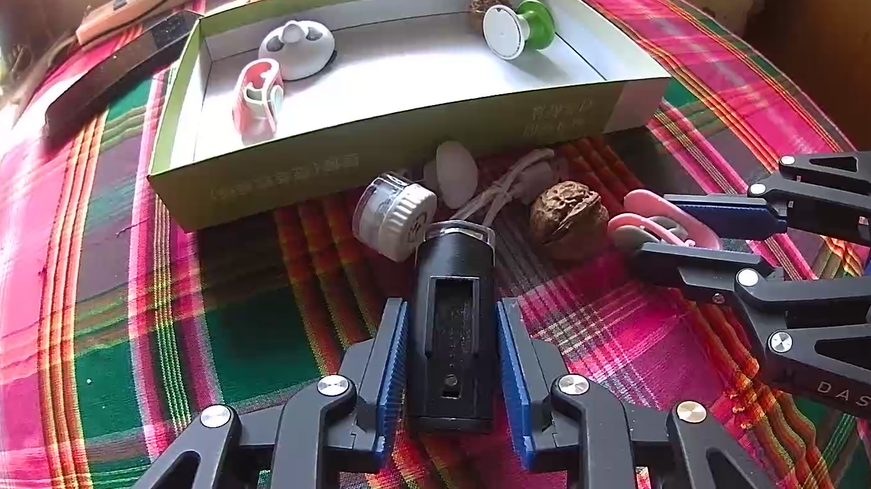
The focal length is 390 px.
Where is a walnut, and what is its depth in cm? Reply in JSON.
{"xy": [569, 212], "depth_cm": 13.1}
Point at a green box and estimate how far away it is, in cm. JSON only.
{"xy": [409, 81], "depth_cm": 20.3}
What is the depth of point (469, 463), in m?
0.100
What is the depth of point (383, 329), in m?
0.100
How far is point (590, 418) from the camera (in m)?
0.066
